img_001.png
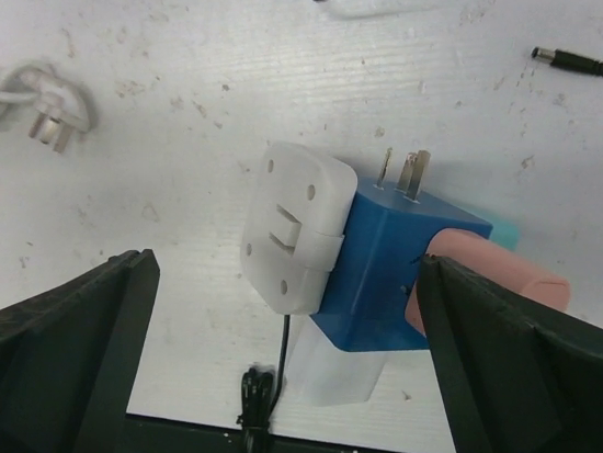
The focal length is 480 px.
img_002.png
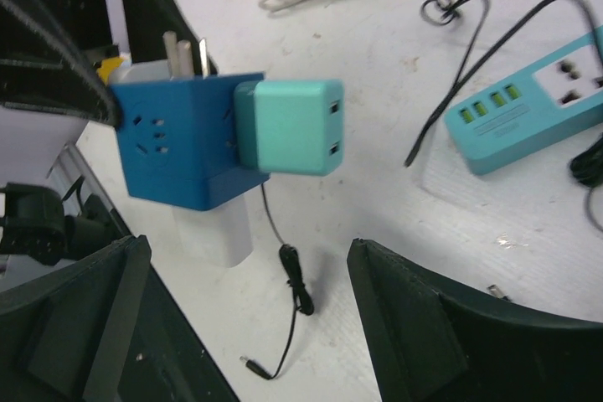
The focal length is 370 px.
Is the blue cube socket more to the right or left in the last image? left
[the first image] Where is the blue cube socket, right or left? right
